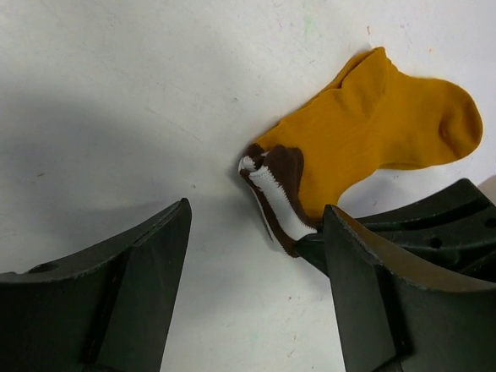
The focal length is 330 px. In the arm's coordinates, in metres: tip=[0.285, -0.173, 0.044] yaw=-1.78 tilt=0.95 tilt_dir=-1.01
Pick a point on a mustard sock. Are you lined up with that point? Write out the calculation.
Mustard sock: at (378, 117)
Going straight down, the gripper lands at: (211, 191)
Gap right in the image ≈ 0.145 m
Gap up in the image ≈ 0.028 m
Image right, in the arm's axes = (cos(yaw), sin(yaw)) = (cos(-1.78), sin(-1.78)) = (-0.208, -0.978)
Image up, in the arm's axes = (-sin(yaw), cos(yaw)) = (0.978, -0.208)
Move = gap right * image right + gap up * image up = 0.145 * (-0.208, -0.978) + 0.028 * (0.978, -0.208) = (-0.003, -0.148) m
New position = tip + move = (0.285, -0.173) + (-0.003, -0.148) = (0.282, -0.321) m
Length of the move = sqrt((-0.003)^2 + (-0.148)^2) = 0.148 m
Lined up (within 0.02 m)? 0.148 >= 0.02, so no
